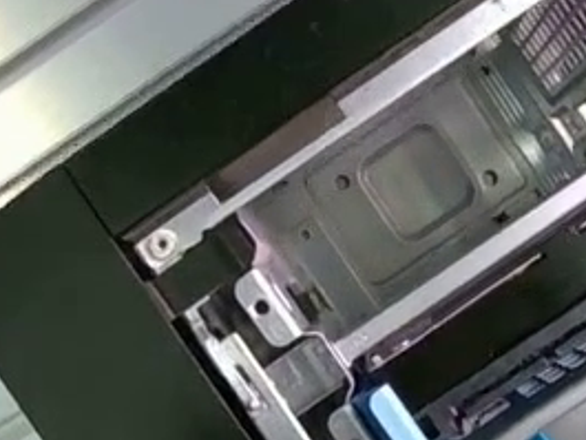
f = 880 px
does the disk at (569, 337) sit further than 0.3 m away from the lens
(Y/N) N
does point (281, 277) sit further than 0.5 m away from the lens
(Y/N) N
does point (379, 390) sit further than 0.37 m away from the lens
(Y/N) N
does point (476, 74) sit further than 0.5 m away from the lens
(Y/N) N
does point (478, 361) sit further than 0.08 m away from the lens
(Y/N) Y
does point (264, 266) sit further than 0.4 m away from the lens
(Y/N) N
